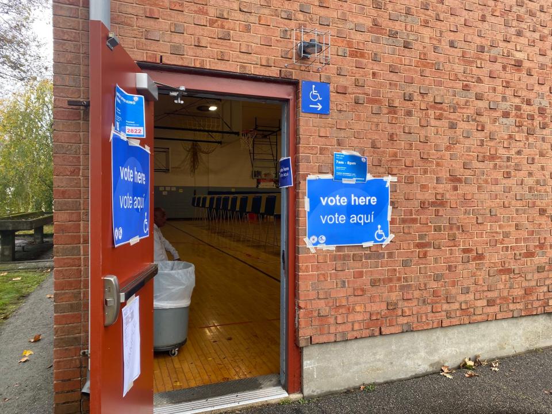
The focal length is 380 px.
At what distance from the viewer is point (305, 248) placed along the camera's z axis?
2.87 metres

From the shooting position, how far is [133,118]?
6.52ft

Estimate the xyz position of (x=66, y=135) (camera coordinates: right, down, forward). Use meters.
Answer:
(-1.26, -0.43, 2.28)

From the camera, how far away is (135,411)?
217 cm

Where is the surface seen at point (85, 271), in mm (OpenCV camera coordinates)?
(-1183, 398, 2350)

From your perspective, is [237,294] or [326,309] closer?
[326,309]

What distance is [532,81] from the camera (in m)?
3.64

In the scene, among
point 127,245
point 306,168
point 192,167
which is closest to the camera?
point 127,245

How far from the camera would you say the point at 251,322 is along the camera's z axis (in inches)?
177

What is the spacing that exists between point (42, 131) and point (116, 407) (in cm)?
1014

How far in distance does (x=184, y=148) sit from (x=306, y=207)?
1912 centimetres

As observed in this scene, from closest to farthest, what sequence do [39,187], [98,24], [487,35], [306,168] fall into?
[98,24] → [306,168] → [487,35] → [39,187]

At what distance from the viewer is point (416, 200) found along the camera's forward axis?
10.6 feet

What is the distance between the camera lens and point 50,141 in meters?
10.1

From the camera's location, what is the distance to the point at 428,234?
326 cm

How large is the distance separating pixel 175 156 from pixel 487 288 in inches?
756

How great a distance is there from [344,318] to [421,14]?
2612 millimetres

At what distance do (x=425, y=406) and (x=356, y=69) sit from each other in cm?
262

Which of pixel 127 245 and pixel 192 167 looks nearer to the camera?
pixel 127 245

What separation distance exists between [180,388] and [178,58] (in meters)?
2.45

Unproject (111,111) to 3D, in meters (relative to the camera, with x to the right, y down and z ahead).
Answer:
(-0.76, -0.45, 1.76)

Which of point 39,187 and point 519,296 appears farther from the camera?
point 39,187

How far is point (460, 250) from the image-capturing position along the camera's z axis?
11.1 ft
